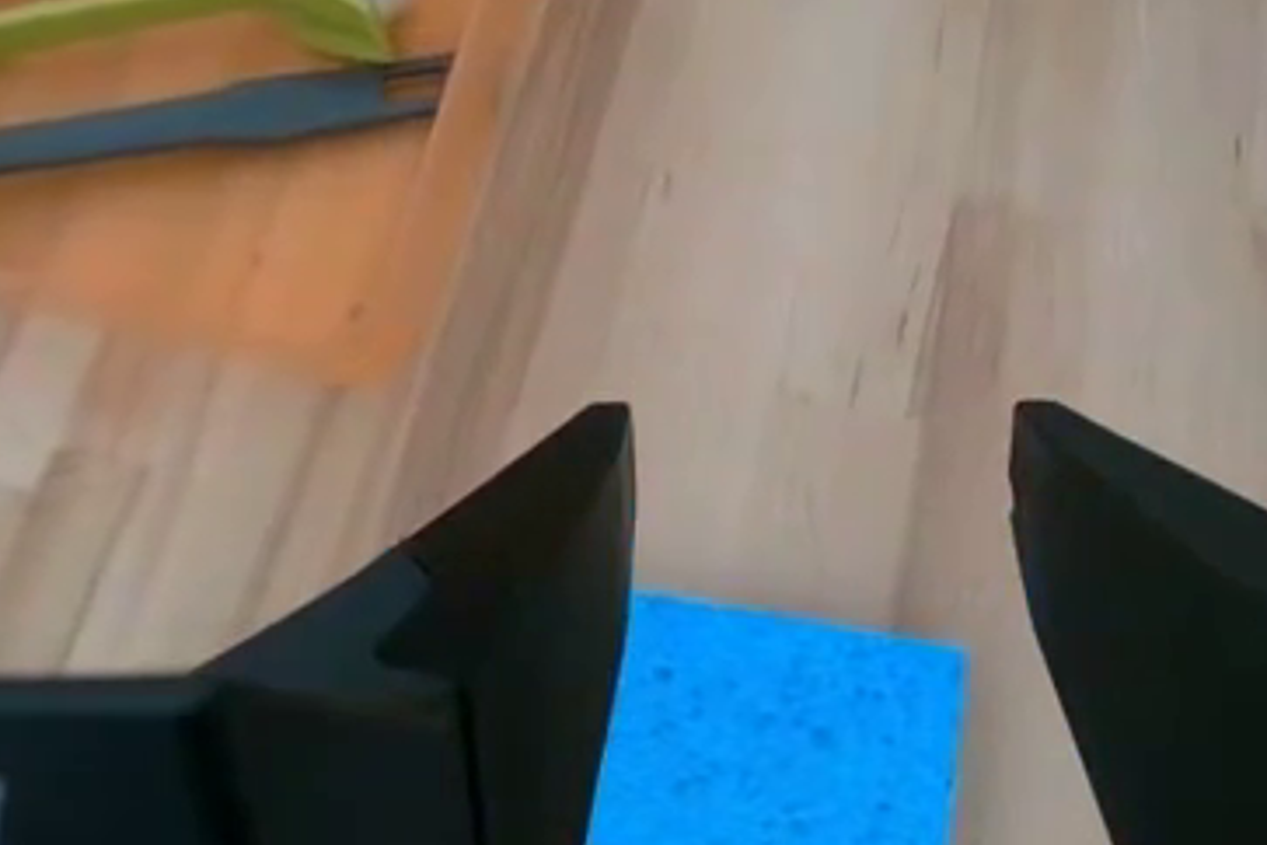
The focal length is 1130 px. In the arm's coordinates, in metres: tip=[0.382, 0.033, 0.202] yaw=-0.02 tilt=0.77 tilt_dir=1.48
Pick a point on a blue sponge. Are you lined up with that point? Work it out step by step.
Blue sponge: at (783, 721)
Going straight down, the gripper lands at: (720, 652)
Offset right in the image ≈ 0.015 m
Offset up in the image ≈ -0.017 m
Image right, in the arm's axes = (cos(yaw), sin(yaw)) = (cos(-0.02), sin(-0.02)) = (1.000, -0.020)
Image up, in the arm's axes = (-sin(yaw), cos(yaw)) = (0.020, 1.000)
Move = offset right × image right + offset up × image up = 0.015 × (1.000, -0.020) + (-0.017) × (0.020, 1.000) = (0.015, -0.017) m
Goal = tip + move = (0.382, 0.033) + (0.015, -0.017) = (0.397, 0.016) m
Distance to move = √(0.015² + (-0.017)²) = 0.023 m
Lined up (within 0.02 m)? 0.023 ≥ 0.02, so no
